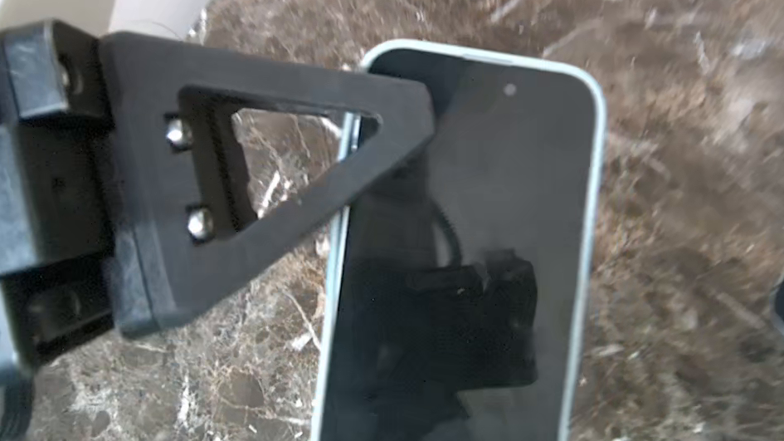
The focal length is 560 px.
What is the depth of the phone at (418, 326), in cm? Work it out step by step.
Real span: about 7.2 cm
Edge pixels: (326, 316), (580, 345)
Apparent span = sqrt((580 - 326)^2 + (345 - 316)^2) = 256 px
Distance = focal length * real span / apparent span = 560 * 7.2 / 256 = 15.8 cm
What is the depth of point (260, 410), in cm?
33.1
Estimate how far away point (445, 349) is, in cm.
15.6
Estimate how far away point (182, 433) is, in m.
0.349
